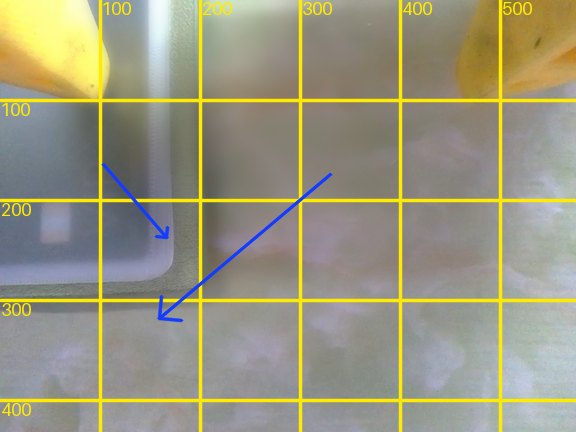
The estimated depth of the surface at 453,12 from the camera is 10cm.
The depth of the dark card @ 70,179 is 10cm.
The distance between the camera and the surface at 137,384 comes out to 10cm.
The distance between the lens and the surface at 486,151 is 10cm.
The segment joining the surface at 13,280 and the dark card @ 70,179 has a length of 3cm.
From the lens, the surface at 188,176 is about 10cm away.
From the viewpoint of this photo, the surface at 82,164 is 10cm away.
